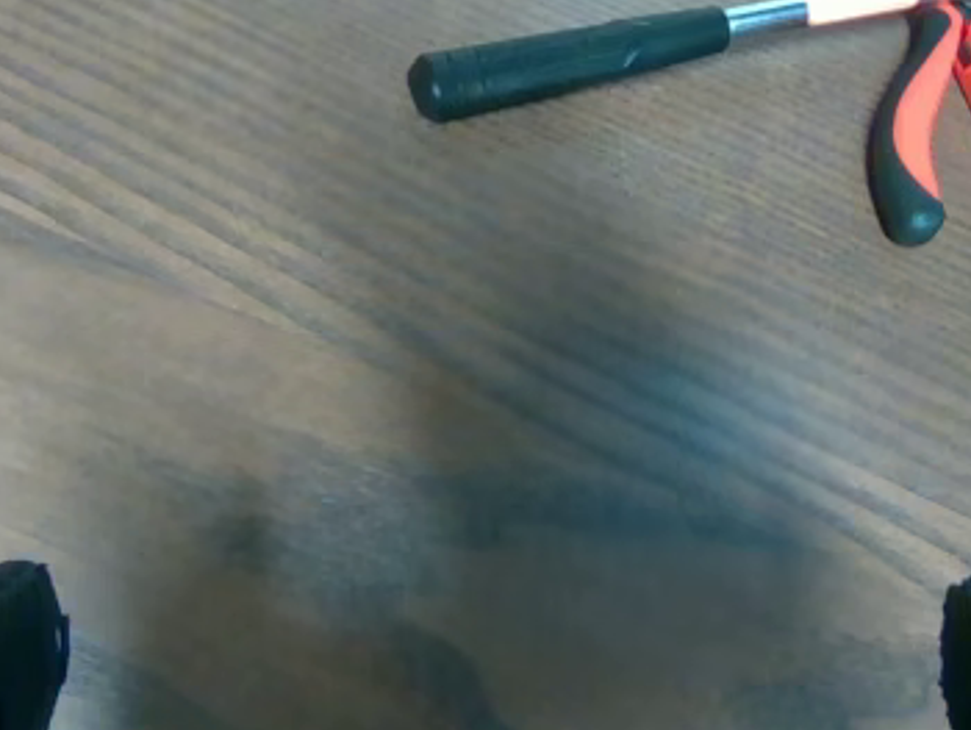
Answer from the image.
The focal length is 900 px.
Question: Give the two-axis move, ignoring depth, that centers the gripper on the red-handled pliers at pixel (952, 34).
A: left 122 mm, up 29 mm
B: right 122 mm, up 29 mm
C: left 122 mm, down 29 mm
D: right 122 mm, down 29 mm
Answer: B

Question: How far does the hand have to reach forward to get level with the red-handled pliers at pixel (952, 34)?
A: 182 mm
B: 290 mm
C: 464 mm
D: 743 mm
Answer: A

